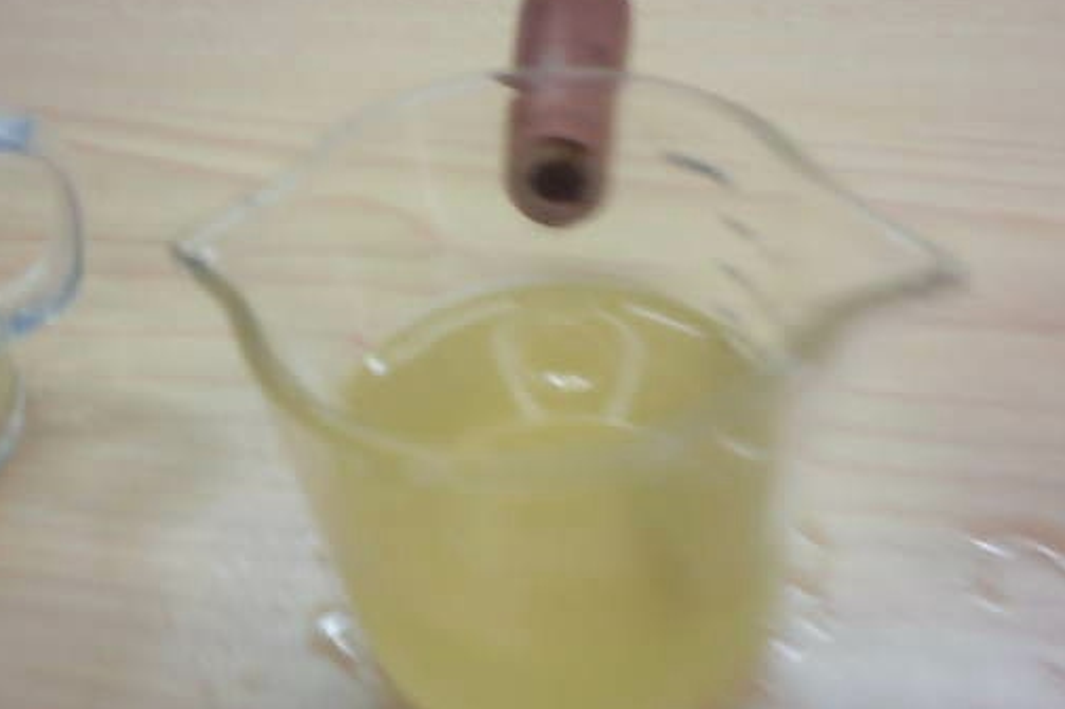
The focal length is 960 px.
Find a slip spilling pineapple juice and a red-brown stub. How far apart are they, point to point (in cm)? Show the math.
Slip spilling pineapple juice: at (551, 537), depth ≈ 12.4 cm
Red-brown stub: at (574, 9), depth ≈ 14.1 cm
Gap in the image plane ≈ 7.5 cm
Depth gap = 14.1 − 12.4 = 1.7 cm
Total distance = √(gap in the image plane² + depth gap²) = √(7.5² + 1.7²) = 7.7 cm
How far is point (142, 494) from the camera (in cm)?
14.4
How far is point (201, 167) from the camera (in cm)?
20.2
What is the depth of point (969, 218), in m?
0.172
